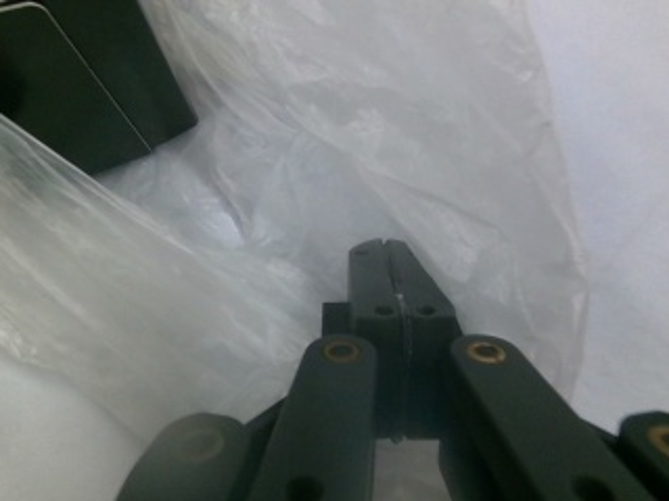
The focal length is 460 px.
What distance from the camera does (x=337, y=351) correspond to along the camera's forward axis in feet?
0.238

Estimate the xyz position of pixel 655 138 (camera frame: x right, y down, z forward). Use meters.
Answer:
(0.116, -0.040, 0.160)

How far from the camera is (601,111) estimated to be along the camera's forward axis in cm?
16.7

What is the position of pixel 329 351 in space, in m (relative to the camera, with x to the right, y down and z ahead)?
(-0.001, 0.016, 0.072)

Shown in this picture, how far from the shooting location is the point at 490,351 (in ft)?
0.230

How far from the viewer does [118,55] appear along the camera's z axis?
0.383 feet

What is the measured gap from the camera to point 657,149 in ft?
0.523

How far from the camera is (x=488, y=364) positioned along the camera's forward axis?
6.6 centimetres

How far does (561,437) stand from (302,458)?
0.030 m

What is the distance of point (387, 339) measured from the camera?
7.9cm

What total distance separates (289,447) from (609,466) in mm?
35

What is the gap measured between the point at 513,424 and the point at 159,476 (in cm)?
4.1

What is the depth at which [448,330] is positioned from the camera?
0.258 ft

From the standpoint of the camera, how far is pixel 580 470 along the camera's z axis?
1.84 inches

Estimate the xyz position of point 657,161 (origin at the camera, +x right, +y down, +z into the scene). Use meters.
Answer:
(0.115, -0.032, 0.159)
